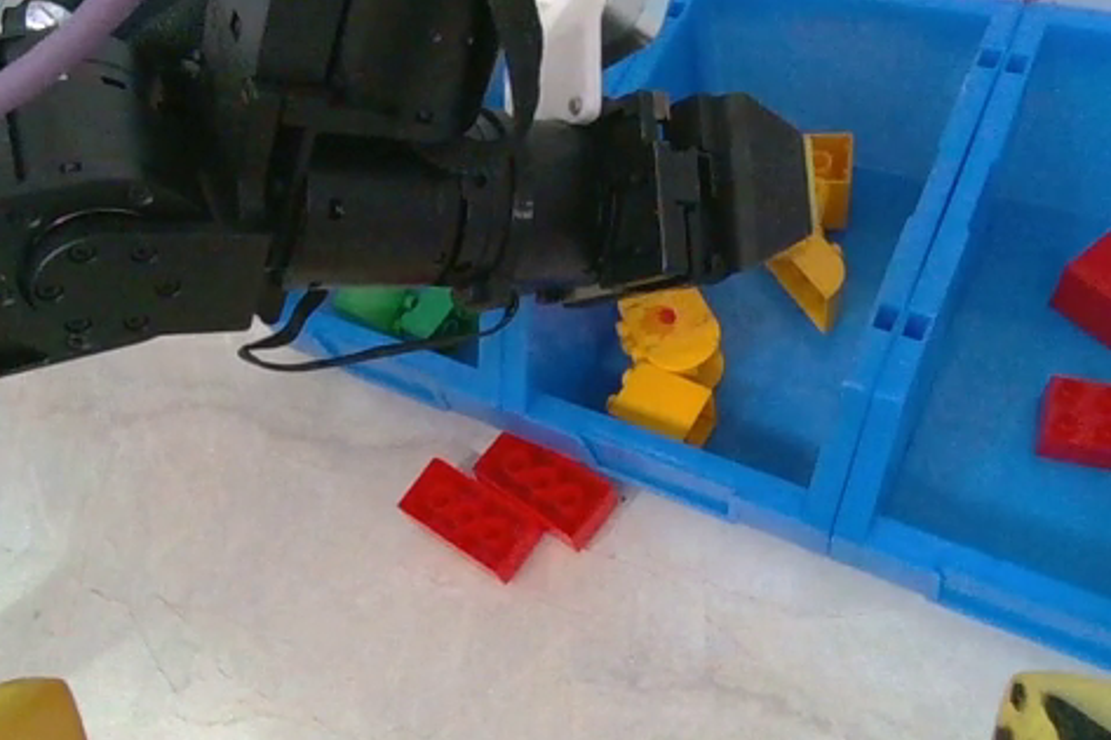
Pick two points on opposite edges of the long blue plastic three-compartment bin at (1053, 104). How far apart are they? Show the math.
Real span: about 24.3 cm
Edge pixels: (817, 545), (1028, 7)
Span in the image = sqrt((1028 - 817)^2 + (545 - 7)^2) = 578 px
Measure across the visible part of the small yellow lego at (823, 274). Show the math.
Real span: about 3.1 cm
Edge pixels: (794, 300), (842, 259)
Span in the image = sqrt((842 - 794)^2 + (300 - 259)^2) = 63 px
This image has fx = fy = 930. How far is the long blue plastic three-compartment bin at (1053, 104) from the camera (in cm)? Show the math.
Distance = focal length * real span / span in the image = 930 * 24.3 / 578 = 39.1 cm
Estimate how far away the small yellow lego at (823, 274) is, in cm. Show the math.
Distance = focal length * real span / span in the image = 930 * 3.1 / 63 = 45.8 cm
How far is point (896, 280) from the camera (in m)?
0.34
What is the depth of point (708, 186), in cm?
30.0
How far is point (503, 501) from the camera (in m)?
0.44
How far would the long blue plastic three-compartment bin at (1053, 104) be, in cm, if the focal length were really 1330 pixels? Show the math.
Distance = focal length * real span / span in the image = 1330 * 24.3 / 578 = 55.9 cm
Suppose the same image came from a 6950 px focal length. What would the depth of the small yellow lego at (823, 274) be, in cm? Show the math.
Distance = focal length * real span / span in the image = 6950 * 3.1 / 63 = 342.0 cm
